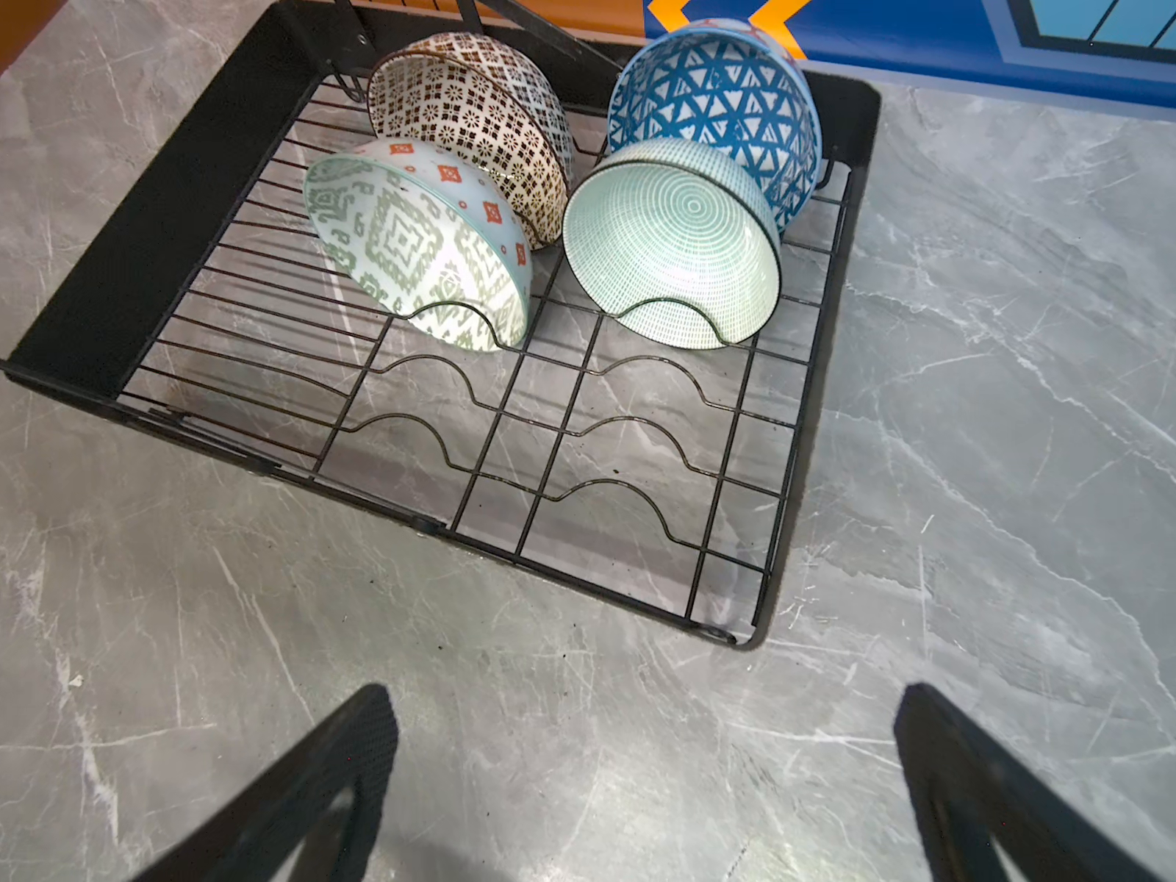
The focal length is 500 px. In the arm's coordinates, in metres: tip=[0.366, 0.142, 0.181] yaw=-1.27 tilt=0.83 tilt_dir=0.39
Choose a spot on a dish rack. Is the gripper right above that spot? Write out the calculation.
Dish rack: pixel (156, 214)
Going straight down, the gripper lands at: (680, 655)
Offset right in the image ≈ -0.314 m
Offset up in the image ≈ 0.239 m
Image right, in the arm's axes = (cos(yaw), sin(yaw)) = (cos(-1.27), sin(-1.27)) = (0.296, -0.955)
Image up, in the arm's axes = (-sin(yaw), cos(yaw)) = (0.955, 0.296)
Move = offset right · image right + offset up · image up = -0.314 · (0.296, -0.955) + 0.239 · (0.955, 0.296) = (0.135, 0.371) m
Target = tip + move = (0.366, 0.142) + (0.135, 0.371) = (0.501, 0.513) m
Distance to move = √(0.135² + 0.371²) = 0.395 m
Lined up (within 0.02 m)? 0.395 ≥ 0.02, so no
